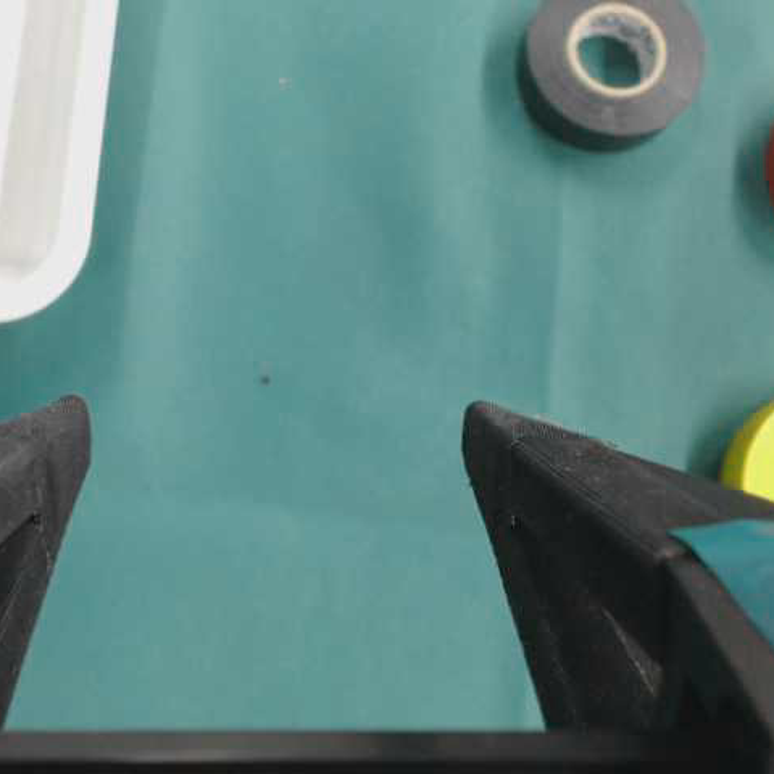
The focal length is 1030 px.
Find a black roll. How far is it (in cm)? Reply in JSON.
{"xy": [595, 116], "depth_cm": 37.8}
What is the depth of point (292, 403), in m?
0.376
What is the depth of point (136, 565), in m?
0.365
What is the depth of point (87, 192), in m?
0.342
